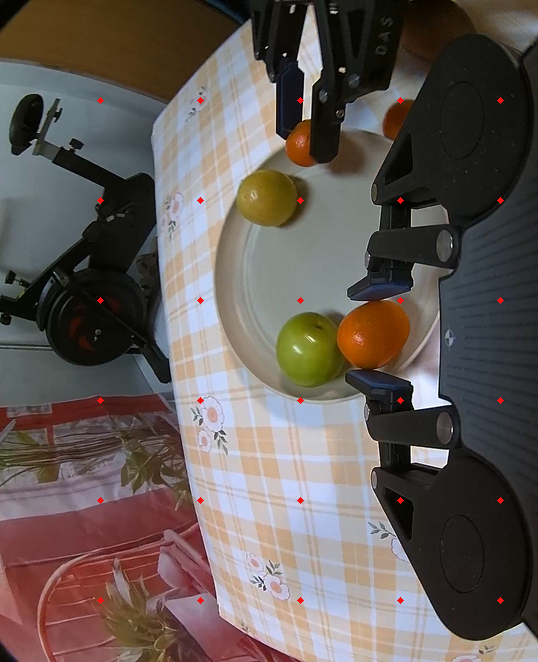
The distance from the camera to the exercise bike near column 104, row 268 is 106.1cm.
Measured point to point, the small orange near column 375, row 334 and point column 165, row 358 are 129.7cm apart.
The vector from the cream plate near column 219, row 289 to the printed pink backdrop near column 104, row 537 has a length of 53.9cm.
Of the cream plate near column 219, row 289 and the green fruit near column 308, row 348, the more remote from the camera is the cream plate.
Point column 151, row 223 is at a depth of 108.1cm.
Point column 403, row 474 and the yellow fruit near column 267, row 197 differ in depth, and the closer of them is point column 403, row 474.
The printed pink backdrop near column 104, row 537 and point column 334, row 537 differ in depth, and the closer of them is point column 334, row 537.
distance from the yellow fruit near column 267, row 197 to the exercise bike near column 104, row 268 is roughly 110.7cm
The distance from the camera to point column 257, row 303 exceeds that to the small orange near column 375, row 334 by 11.5cm.
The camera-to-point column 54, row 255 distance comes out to 107.5cm.
